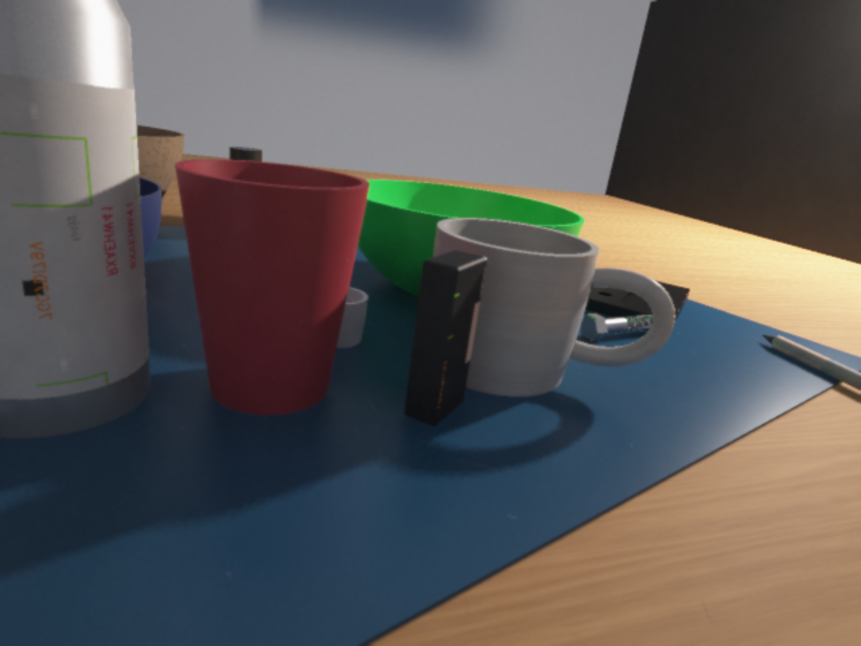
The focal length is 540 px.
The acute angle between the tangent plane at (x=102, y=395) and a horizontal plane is 90°.
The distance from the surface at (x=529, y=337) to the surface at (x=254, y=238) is 0.127m.
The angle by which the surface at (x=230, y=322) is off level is 83°.
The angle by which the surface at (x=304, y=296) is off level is 83°.
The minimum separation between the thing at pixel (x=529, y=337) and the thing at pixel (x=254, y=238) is 0.044m.
